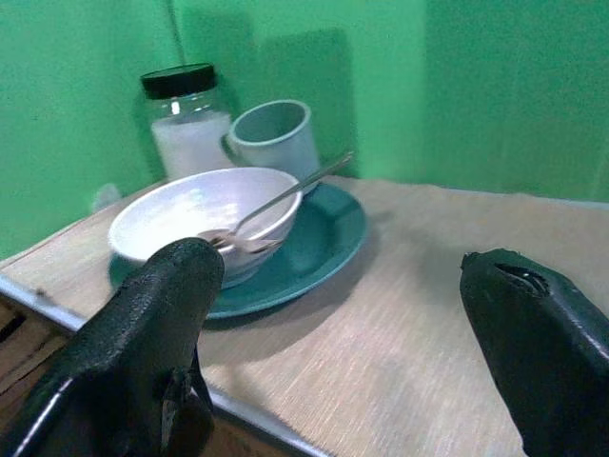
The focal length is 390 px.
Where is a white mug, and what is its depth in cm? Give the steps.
Pixel: (265, 145)
Endpoints: (231, 149), (312, 136)
Size in the image = √((312 - 231)² + (149 - 136)²) = 82 px
Real size ≈ 7.9 cm
Distance = focal length · real size / size in the image = 390 · 7.9 / 82 = 37.6 cm
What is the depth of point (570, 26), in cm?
31.4
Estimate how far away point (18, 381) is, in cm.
49.1
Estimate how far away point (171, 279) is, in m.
0.08
